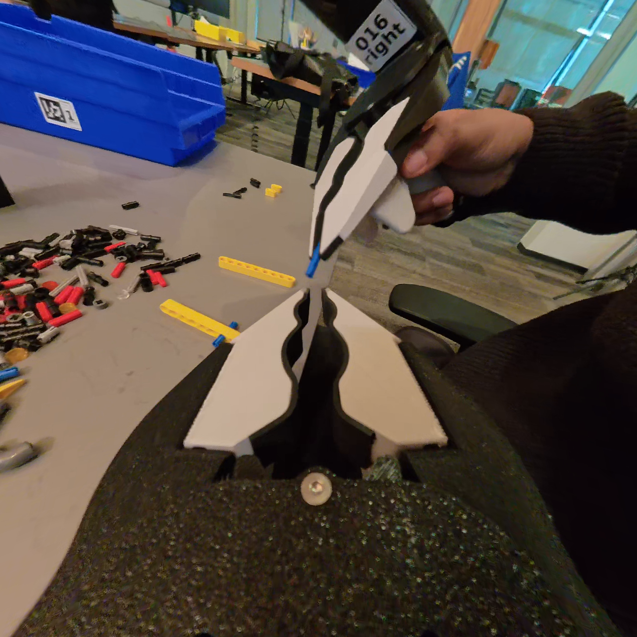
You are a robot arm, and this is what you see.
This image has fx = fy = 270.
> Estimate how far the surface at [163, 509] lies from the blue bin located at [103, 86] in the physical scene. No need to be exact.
45 centimeters.
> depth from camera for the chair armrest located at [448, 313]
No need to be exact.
39 centimeters.
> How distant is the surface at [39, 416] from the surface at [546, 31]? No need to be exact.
652 centimeters.
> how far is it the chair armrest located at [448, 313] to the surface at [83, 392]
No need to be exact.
41 centimeters.
